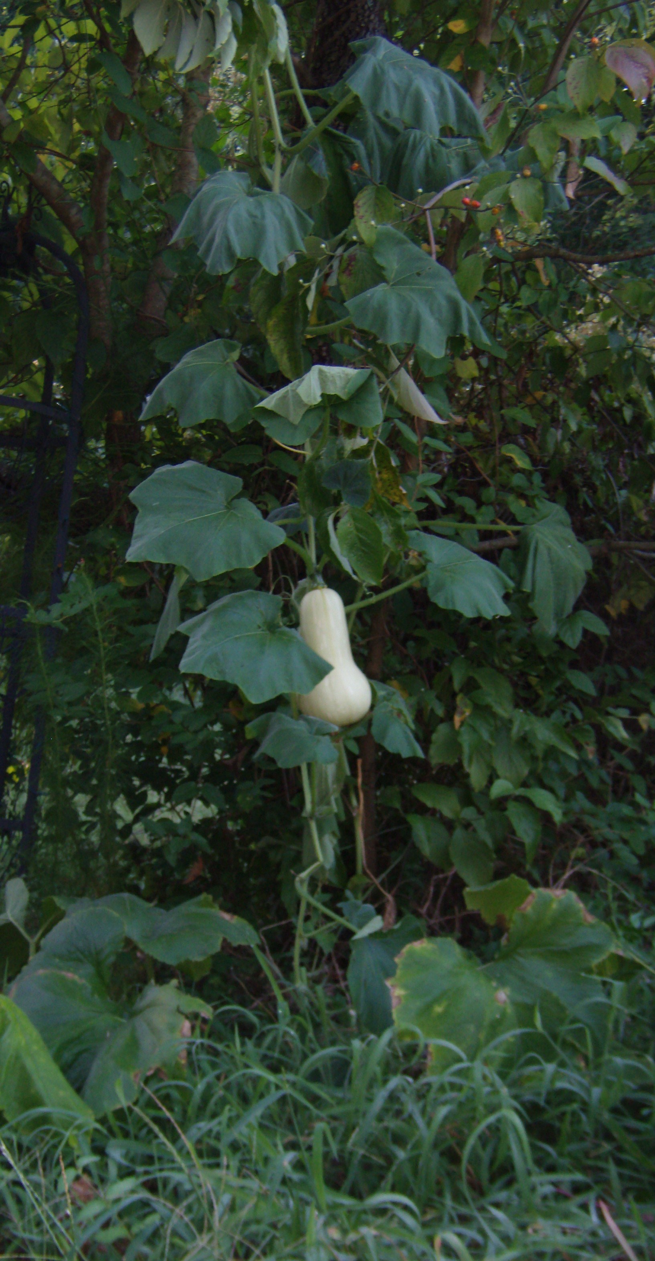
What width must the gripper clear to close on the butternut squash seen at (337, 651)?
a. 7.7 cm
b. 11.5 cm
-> b.
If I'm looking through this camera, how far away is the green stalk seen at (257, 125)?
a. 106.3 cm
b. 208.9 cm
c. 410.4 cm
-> b.
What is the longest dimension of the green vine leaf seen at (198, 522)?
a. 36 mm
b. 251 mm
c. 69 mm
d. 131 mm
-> b.
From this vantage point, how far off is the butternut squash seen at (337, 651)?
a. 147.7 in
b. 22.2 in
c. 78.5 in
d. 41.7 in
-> c.
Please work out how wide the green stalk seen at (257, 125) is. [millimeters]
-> 9 mm
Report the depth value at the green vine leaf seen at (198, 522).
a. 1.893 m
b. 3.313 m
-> a.
